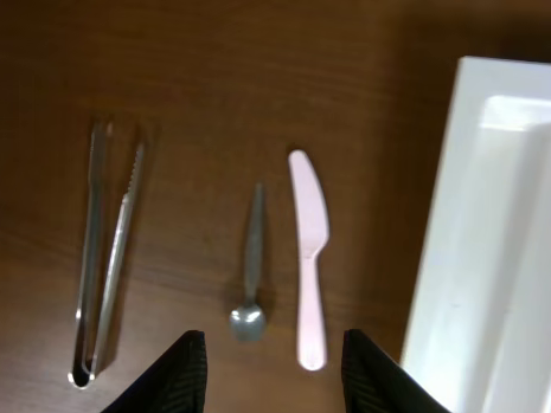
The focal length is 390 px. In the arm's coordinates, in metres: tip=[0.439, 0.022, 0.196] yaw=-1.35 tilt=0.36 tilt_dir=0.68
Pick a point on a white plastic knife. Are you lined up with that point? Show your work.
White plastic knife: at (308, 195)
Spot straight below the gripper: (319, 224)
Error right in the picture ~ -0.009 m
Error up in the picture ~ 0.021 m
Picture right, in the arm's axes = (cos(yaw), sin(yaw)) = (cos(-1.35), sin(-1.35)) = (0.219, -0.976)
Picture up, in the arm's axes = (-sin(yaw), cos(yaw)) = (0.976, 0.219)
Move = error right * picture right + error up * picture up = -0.009 * (0.219, -0.976) + 0.021 * (0.976, 0.219) = (0.019, 0.013) m
Target = tip + move = (0.439, 0.022) + (0.019, 0.013) = (0.458, 0.035) m
Distance to move = sqrt(0.019**2 + 0.013**2) = 0.023 m
Lined up (within 0.02 m)? 0.023 >= 0.02, so no
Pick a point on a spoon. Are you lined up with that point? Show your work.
Spoon: at (248, 317)
Spot straight below the gripper: (319, 224)
Error right in the picture ~ -0.054 m
Error up in the picture ~ -0.077 m
Picture right, in the arm's axes = (cos(yaw), sin(yaw)) = (cos(-1.35), sin(-1.35)) = (0.219, -0.976)
Picture up, in the arm's axes = (-sin(yaw), cos(yaw)) = (0.976, 0.219)
Move = error right * picture right + error up * picture up = -0.054 * (0.219, -0.976) + (-0.077) * (0.976, 0.219) = (-0.087, 0.036) m
Target = tip + move = (0.439, 0.022) + (-0.087, 0.036) = (0.352, 0.058) m
Distance to move = sqrt((-0.087)**2 + 0.036**2) = 0.094 m
Lined up (within 0.02 m)? 0.094 >= 0.02, so no
